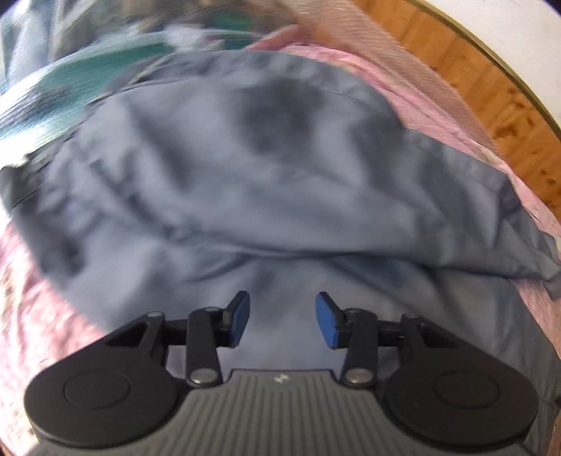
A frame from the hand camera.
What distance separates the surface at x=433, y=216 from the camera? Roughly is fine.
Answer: Approx. 21 centimetres.
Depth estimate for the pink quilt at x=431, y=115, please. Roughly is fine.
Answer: Approx. 43 centimetres.
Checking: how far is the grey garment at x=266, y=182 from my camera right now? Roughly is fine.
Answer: Approx. 19 centimetres.
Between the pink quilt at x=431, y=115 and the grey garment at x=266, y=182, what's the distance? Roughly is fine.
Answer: Approx. 44 centimetres.
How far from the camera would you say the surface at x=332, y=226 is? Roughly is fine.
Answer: Approx. 19 centimetres.
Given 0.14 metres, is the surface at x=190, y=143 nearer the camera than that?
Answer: Nope.
